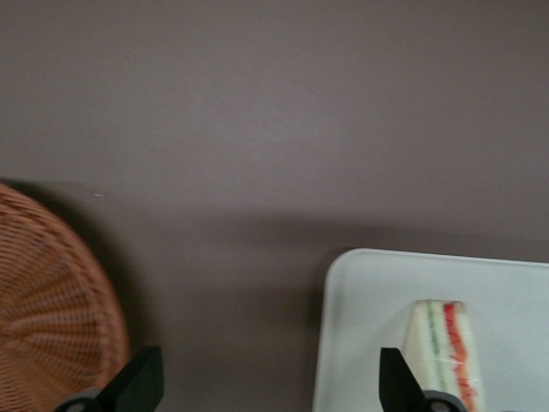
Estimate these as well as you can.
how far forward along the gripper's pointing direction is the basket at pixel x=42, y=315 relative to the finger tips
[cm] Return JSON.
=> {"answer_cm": 17}
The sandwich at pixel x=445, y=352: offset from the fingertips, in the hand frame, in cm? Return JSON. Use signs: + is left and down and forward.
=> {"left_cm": -14, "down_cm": 8, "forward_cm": 15}
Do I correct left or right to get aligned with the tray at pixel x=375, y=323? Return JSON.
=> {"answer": "right"}
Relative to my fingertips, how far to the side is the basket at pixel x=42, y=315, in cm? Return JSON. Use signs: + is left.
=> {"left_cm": 23}
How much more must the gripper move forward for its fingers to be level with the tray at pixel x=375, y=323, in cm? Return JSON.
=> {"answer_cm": 19}
